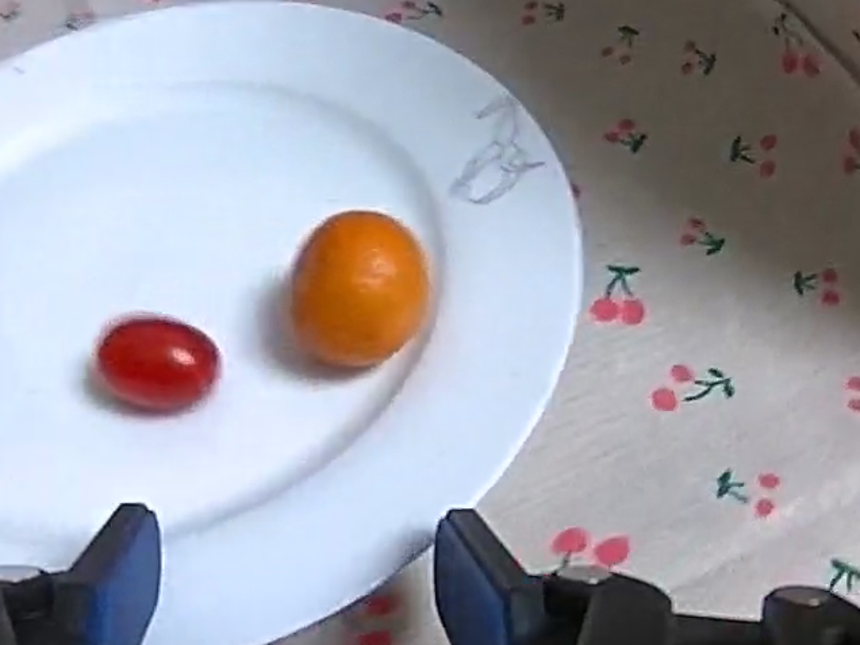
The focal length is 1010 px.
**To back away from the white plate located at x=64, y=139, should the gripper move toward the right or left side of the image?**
right

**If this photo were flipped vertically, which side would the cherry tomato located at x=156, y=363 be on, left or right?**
left

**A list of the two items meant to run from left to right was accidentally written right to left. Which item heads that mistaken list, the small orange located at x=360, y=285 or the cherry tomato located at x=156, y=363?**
the small orange

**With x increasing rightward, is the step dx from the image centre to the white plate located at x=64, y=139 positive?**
no

